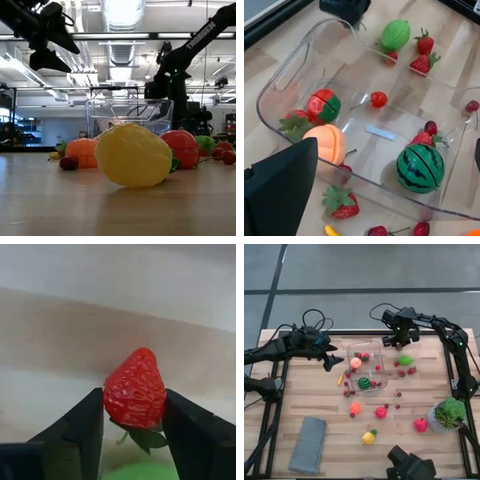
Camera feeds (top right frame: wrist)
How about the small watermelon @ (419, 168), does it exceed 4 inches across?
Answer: Nope.
